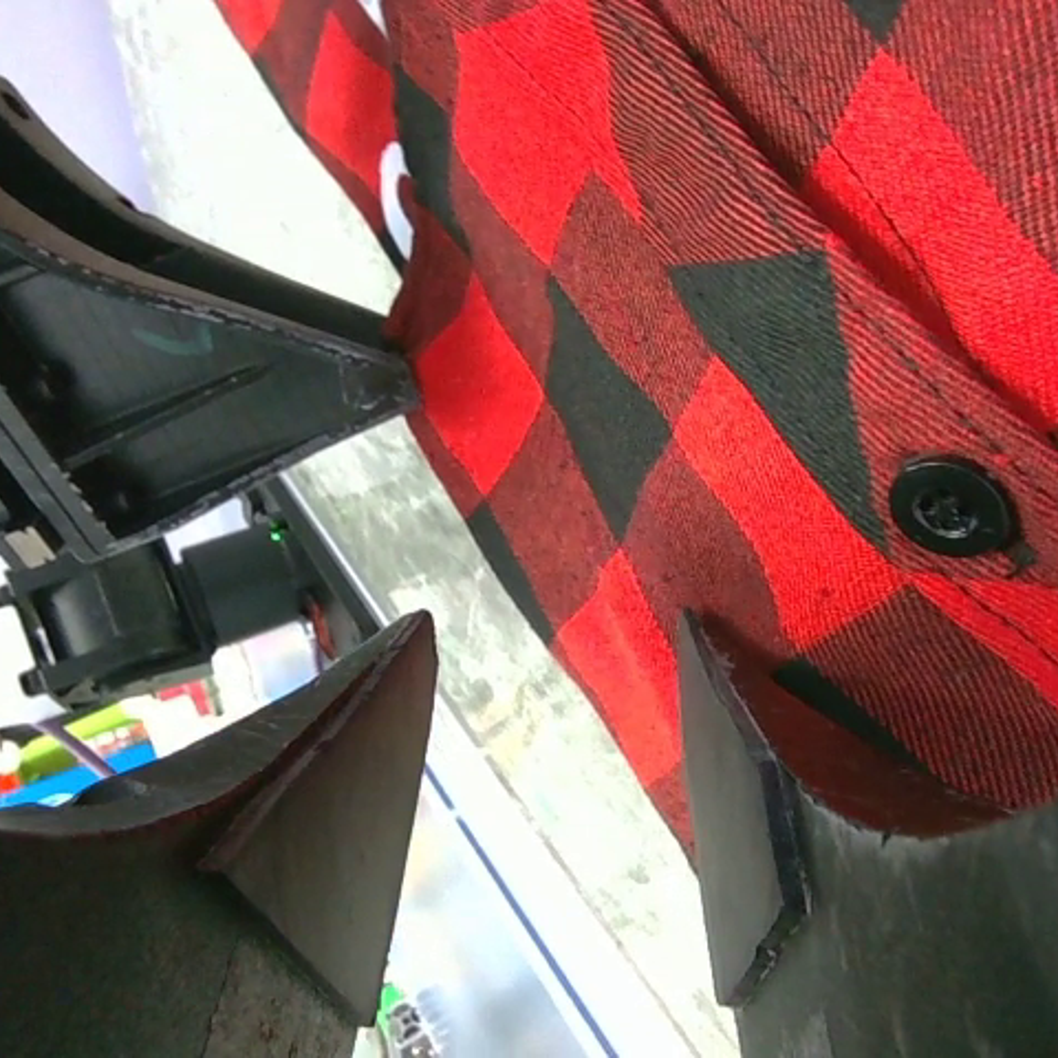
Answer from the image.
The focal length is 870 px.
Grasp planning: width of the dark button? -> 0.5 in.
What's the distance from my viewpoint to the plaid shirt? -> 4.1 in.
